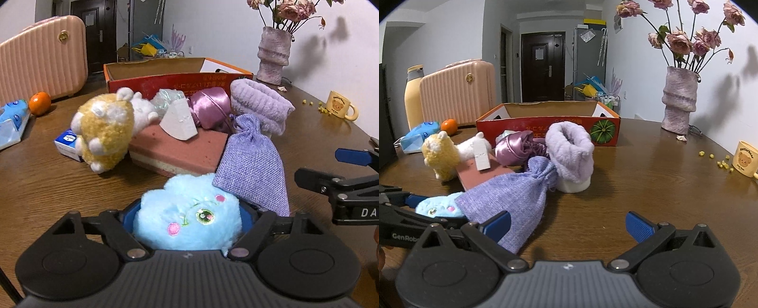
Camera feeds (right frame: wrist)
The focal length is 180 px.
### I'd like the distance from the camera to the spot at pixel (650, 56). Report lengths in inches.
41.2 in from the camera.

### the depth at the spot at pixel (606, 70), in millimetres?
2598 mm or so.

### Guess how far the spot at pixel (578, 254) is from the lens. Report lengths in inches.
6.7 in or so.

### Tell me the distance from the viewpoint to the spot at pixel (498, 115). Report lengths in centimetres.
Its depth is about 47.6 cm.

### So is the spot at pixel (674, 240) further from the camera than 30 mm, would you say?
Yes.

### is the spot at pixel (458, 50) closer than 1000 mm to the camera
No.

